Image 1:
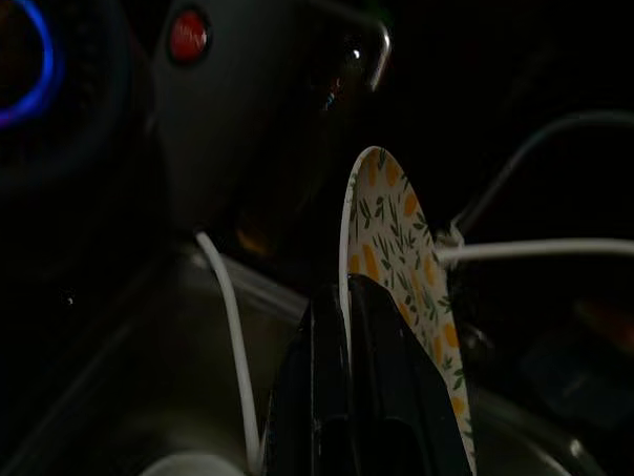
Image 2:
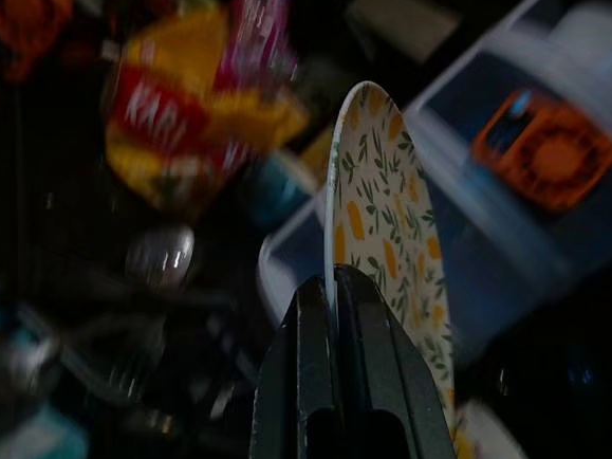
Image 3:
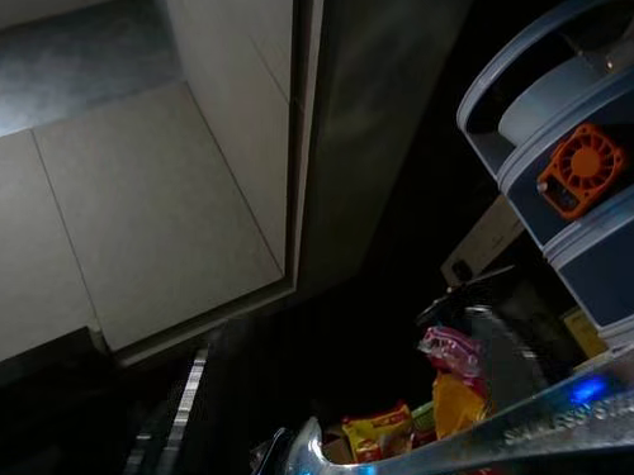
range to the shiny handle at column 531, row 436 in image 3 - 7 cm
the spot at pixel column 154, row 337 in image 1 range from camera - 37 cm
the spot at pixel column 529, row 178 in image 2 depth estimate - 36 cm
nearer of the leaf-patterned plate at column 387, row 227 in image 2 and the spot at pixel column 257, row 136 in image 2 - The leaf-patterned plate at column 387, row 227 in image 2
